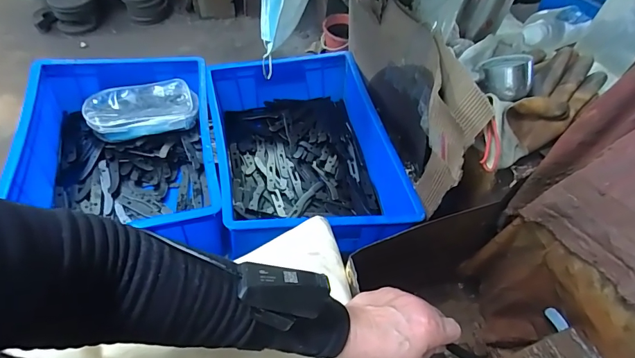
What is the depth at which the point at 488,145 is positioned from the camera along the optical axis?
499 millimetres

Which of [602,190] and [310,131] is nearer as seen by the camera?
[602,190]

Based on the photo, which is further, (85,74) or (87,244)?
(85,74)

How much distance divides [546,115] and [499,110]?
0.066m

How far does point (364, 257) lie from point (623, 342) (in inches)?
10.25

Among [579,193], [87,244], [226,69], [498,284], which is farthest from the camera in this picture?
[226,69]

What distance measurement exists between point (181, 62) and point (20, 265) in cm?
66.0

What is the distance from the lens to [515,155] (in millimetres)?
495

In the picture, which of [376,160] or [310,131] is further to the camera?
[310,131]

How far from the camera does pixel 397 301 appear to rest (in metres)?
0.387

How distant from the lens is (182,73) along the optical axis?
32.25 inches

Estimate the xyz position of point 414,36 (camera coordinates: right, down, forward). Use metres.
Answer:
(0.146, -0.215, 0.601)

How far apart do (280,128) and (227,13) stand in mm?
1543

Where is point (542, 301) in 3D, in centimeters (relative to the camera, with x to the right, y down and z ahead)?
(28.0, 15.2, 49.4)

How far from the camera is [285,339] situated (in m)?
0.333

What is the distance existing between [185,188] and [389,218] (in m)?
0.385

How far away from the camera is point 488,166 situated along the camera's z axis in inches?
19.66

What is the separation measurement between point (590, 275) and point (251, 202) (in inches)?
19.77

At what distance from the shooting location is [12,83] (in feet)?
5.569

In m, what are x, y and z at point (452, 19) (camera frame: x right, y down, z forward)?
(0.185, -0.218, 0.546)

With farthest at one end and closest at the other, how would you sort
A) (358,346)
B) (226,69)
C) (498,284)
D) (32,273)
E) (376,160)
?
(226,69) > (376,160) > (498,284) > (358,346) > (32,273)

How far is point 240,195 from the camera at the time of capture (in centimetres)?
72.2

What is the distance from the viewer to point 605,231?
38.4 cm
